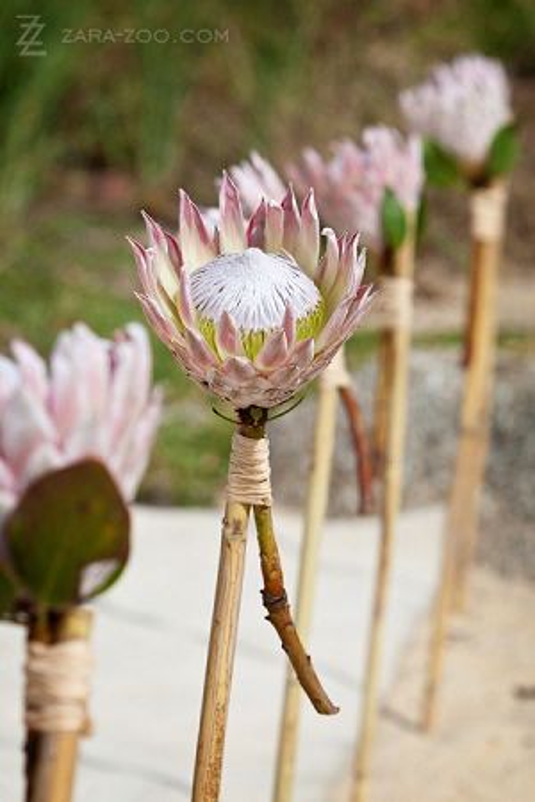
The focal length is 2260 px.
(1) Is the green leaf at column 68, row 535's width bigger than 0.2 feet?
[A] Yes [B] No
Solution: A
(2) Which of the bamboo stake at column 466, row 448 and the flower stem at column 284, row 613 is the camera farther from?
[A] the bamboo stake [B] the flower stem
Solution: A
(3) Measure the bamboo stake at column 466, row 448 for me, longest side.
[A] 1 foot [B] 3 feet [C] 6 feet [D] 13 feet
Solution: B
